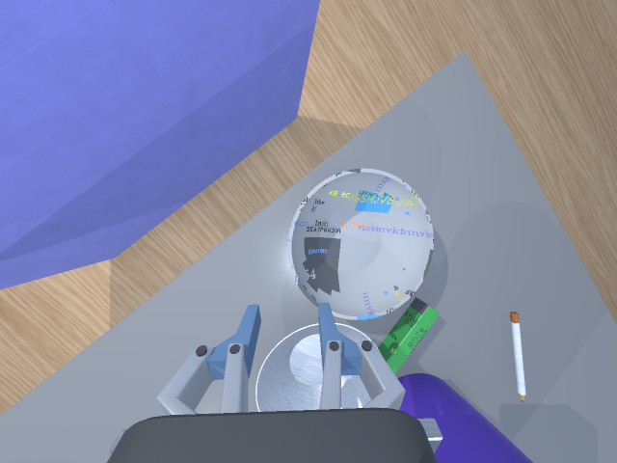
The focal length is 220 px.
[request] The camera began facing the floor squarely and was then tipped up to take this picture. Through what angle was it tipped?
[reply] Approx. 9 degrees.
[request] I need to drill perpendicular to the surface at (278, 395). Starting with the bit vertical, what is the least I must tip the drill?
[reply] Approx. 49 degrees.
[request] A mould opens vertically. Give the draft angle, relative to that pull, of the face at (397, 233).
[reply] Approx. 47 degrees.
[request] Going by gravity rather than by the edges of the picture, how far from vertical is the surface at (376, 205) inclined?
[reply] Approx. 48 degrees.
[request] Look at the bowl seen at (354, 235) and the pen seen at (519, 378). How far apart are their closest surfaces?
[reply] Approx. 161 millimetres.
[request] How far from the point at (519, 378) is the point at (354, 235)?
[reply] Approx. 278 millimetres.
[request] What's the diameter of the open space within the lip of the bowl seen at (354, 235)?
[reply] Approx. 122 millimetres.
